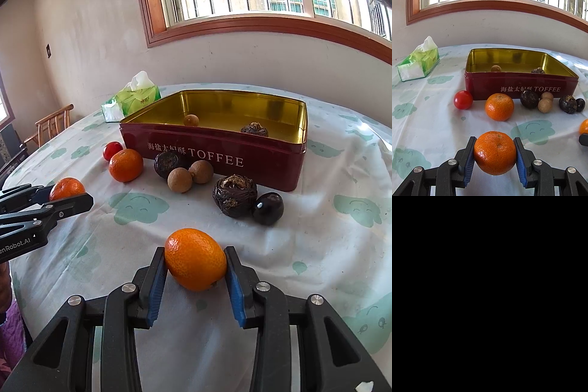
How far does the camera sit from the red toffee tin near (520, 87)? Answer: about 19.8 cm
For my depth test, please say which of the surface at (542, 20) and the longan near (496, 68) is the farther object. Answer: the surface at (542, 20)
what's the real distance the red tomato near (463, 100) to the dark plum near (580, 105) Answer: about 21.3 cm
What is the depth value of the mandarin near (495, 152)? Answer: about 8.5 cm
